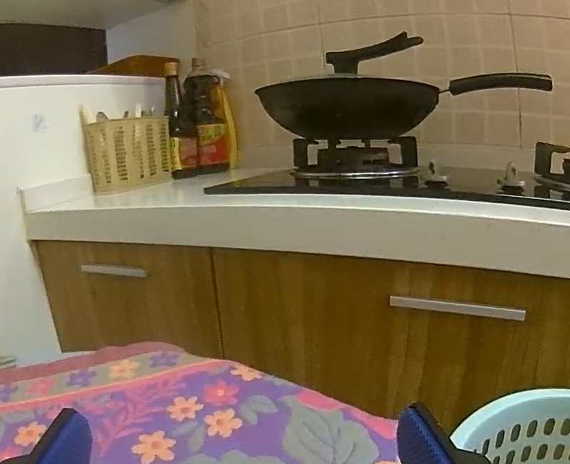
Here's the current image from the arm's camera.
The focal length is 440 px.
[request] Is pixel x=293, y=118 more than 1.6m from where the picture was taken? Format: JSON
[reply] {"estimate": false}
